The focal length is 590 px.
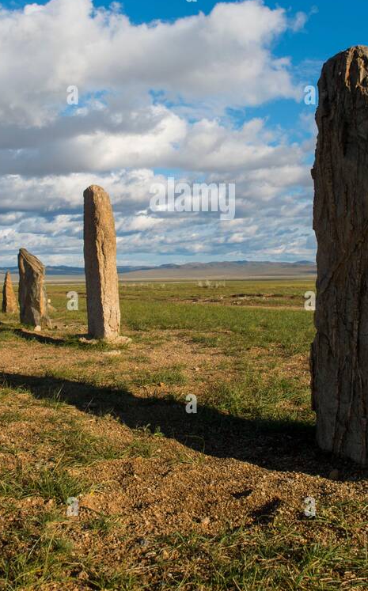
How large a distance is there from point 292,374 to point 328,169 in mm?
5985

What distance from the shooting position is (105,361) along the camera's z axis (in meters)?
13.4

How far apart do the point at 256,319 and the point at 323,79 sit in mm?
16533

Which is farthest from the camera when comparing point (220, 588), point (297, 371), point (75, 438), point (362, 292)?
point (297, 371)

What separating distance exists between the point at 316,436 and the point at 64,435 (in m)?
3.12

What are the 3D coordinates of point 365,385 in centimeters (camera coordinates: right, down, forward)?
(188, 92, 619)

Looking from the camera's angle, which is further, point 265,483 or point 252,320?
point 252,320

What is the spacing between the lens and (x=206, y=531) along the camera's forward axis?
505cm

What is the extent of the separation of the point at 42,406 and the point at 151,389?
2.04m

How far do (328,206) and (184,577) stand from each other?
4.09 metres

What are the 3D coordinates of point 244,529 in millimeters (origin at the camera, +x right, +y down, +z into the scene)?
(502, 1903, 5027)

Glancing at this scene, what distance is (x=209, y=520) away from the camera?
522cm

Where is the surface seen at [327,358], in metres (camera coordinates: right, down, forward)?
(1.60, 0.69, 6.64)

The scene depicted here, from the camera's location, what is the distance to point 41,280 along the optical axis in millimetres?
19340

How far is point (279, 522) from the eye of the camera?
5.11m

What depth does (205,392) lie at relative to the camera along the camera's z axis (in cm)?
1018

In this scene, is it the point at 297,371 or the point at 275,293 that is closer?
the point at 297,371

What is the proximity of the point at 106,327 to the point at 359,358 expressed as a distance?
34.1 feet

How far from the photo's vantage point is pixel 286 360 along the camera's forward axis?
13.4 meters

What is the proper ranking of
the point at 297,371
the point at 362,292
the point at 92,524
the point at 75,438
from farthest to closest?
the point at 297,371
the point at 75,438
the point at 362,292
the point at 92,524

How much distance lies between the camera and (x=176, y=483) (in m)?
6.06

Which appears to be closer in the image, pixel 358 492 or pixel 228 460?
pixel 358 492

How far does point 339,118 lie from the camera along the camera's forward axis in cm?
638
